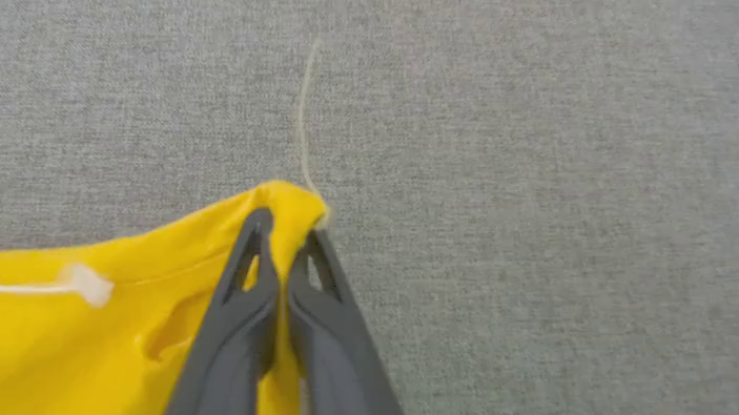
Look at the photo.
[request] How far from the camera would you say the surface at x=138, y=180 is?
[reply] I'd say 0.140 meters.
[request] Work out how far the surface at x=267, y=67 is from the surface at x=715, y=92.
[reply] That's roughly 0.153 meters.
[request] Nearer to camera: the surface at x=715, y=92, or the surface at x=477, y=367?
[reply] the surface at x=477, y=367
